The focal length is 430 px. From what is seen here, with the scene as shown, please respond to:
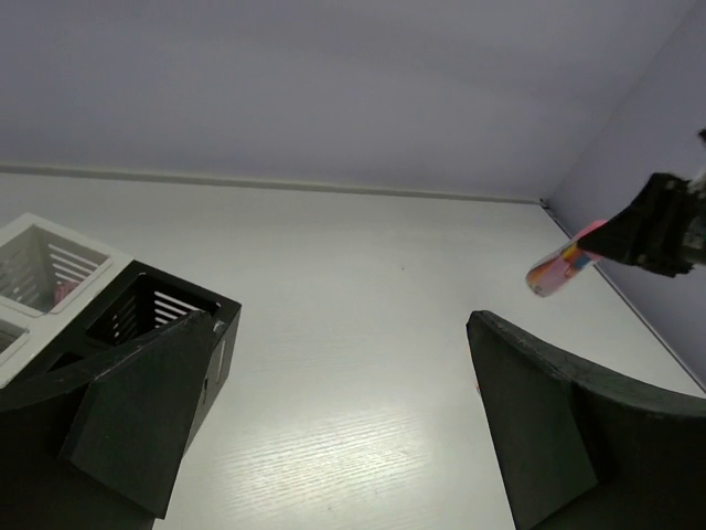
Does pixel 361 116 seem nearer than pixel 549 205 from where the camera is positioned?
Yes

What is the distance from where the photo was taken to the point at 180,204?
64.1 centimetres

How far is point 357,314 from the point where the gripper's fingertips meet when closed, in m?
0.448

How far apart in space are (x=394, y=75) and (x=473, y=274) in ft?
1.171

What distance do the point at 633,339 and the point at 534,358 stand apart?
0.793 meters

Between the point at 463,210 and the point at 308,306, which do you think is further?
the point at 463,210

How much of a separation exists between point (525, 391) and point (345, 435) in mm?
398

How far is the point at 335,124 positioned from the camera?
2.440 feet

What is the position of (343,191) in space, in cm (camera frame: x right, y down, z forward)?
(-2.4, -15.2, 82.7)

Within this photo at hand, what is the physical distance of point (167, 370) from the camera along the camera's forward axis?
0.378ft

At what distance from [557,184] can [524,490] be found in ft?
3.514

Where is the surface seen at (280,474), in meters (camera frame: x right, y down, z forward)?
(-0.074, 0.198, 0.420)

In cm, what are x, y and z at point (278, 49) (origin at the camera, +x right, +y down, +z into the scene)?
(-11.3, -32.4, 62.6)

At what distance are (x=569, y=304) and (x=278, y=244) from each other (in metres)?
0.518

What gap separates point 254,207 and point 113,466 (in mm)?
624

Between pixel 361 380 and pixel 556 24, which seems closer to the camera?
pixel 361 380

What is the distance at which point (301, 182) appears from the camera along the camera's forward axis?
31.67 inches

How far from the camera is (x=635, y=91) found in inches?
33.93

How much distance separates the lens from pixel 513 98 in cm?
81.4

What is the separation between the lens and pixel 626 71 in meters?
0.838

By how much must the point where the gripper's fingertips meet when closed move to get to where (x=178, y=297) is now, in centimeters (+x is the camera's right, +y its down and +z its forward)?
(-15.5, 0.8, 23.9)

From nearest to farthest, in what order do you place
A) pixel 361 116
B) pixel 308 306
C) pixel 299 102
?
pixel 308 306 < pixel 299 102 < pixel 361 116

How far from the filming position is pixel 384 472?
452 mm

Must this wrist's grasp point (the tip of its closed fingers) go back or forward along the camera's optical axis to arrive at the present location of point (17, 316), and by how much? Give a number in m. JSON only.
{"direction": "forward", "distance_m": 0.169}

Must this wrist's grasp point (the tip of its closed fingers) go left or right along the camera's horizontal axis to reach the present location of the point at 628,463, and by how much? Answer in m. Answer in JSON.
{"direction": "right", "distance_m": 0.046}

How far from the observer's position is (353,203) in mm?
777

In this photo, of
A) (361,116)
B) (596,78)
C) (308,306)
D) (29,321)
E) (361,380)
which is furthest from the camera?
(596,78)
